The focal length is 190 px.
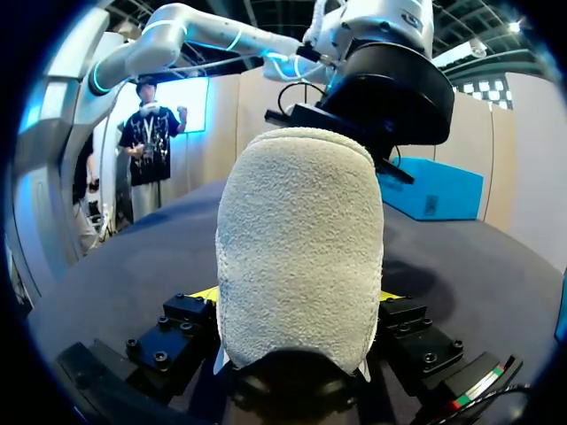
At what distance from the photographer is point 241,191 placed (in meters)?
0.065

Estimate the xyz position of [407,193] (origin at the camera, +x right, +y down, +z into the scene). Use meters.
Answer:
(0.277, -0.061, 0.404)

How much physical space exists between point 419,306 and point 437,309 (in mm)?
101

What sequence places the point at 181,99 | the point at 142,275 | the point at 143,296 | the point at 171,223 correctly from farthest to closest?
the point at 181,99
the point at 171,223
the point at 142,275
the point at 143,296

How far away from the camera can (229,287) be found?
62mm

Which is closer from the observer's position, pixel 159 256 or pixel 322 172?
pixel 322 172

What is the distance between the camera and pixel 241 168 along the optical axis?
6.7 cm

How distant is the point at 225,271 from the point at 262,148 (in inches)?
1.89

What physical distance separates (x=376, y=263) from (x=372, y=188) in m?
0.029

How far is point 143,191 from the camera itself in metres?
1.096

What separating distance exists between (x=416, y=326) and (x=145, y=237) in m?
0.357

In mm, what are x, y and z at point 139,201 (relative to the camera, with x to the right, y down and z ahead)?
(-1249, -131, 1098)

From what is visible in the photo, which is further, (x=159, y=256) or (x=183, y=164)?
(x=183, y=164)

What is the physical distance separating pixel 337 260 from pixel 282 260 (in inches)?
0.72

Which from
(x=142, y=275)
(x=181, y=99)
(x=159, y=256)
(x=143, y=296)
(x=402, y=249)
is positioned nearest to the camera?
(x=143, y=296)

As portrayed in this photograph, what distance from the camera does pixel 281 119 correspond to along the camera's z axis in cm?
12.6

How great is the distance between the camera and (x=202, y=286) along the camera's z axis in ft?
0.515

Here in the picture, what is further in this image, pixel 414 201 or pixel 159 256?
pixel 414 201

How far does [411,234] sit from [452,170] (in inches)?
9.04

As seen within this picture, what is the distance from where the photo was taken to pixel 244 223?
63mm

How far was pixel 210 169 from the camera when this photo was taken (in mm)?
1791

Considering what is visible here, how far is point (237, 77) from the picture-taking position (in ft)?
5.158

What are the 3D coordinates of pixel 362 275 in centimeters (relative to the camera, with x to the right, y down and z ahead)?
(2.3, 2.0, 6.0)
